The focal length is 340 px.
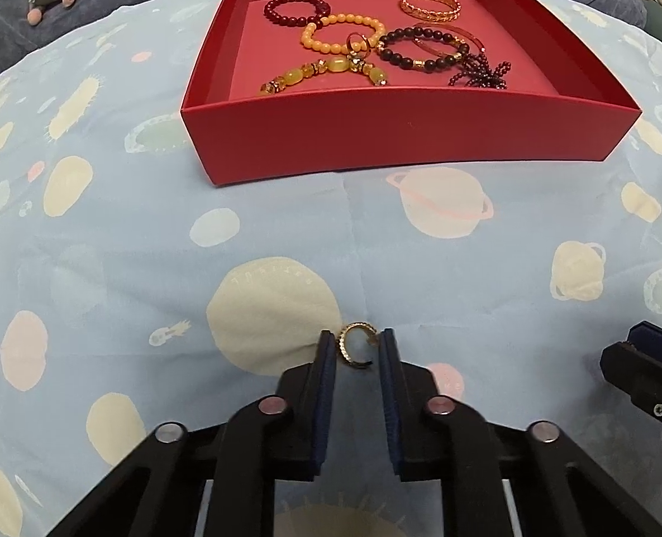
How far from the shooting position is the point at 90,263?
0.146m

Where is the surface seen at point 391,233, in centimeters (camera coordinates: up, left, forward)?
(1.5, -2.6, 14.8)

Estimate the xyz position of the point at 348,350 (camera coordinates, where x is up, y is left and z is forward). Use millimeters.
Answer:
(-31, -6, 128)

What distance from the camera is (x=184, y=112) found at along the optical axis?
115 mm

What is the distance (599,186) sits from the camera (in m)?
0.157

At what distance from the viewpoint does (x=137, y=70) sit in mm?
213

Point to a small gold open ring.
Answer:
[355,347]

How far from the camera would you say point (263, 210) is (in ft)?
0.506

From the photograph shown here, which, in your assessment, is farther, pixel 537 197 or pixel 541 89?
pixel 541 89

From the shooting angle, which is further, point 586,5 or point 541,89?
point 586,5

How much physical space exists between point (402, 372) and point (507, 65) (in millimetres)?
211

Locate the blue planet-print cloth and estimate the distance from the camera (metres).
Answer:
(132, 234), 0.152 metres

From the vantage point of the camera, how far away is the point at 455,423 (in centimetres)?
7.0

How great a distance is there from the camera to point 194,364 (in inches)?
5.01

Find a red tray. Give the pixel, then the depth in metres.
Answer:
(405, 142), 0.146 metres

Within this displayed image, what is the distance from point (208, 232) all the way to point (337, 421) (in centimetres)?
9.8

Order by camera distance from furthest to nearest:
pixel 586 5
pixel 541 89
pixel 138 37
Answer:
pixel 586 5
pixel 138 37
pixel 541 89

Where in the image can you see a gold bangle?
[430,6]

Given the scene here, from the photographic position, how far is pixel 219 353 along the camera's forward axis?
0.423ft

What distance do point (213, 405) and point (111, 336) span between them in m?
0.059

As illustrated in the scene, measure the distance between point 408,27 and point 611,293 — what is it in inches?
9.59
